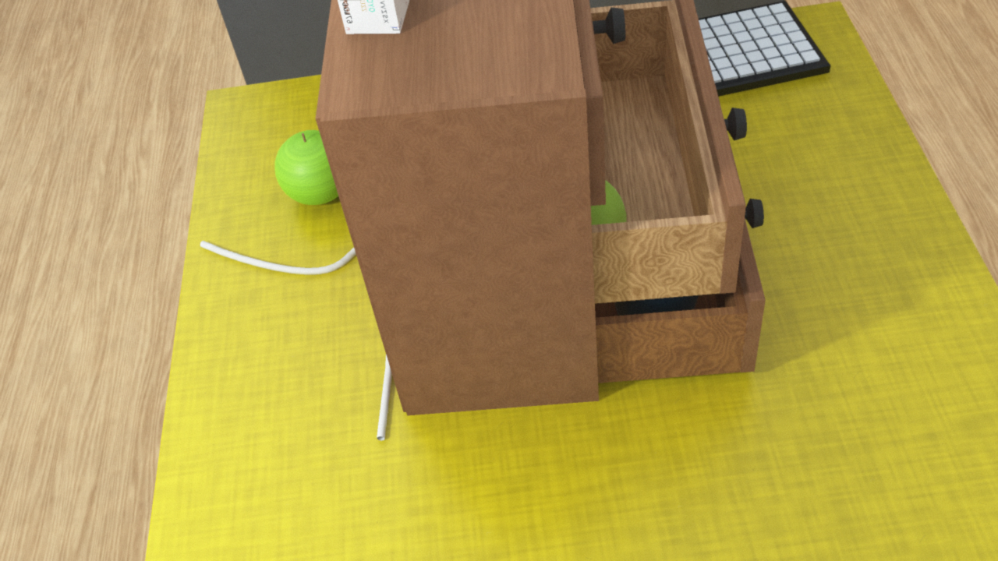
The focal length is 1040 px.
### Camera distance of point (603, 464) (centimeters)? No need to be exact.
~87 cm

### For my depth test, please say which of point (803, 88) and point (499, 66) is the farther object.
point (803, 88)

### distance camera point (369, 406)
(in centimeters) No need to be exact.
~93 cm

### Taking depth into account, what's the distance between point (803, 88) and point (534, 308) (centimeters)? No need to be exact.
~52 cm

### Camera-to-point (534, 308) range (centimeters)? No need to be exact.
~81 cm

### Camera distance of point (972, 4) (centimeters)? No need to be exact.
~241 cm

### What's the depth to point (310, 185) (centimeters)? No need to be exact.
~106 cm

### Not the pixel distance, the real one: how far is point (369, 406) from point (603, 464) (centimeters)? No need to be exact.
~22 cm

